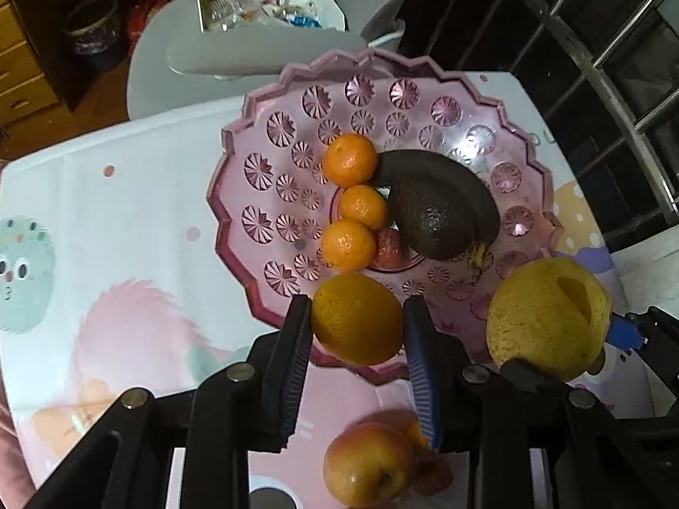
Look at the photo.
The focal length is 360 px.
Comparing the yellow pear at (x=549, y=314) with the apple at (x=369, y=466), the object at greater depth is the apple.
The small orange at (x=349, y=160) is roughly 1.6 inches across.
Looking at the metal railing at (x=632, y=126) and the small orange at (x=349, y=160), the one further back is the metal railing.
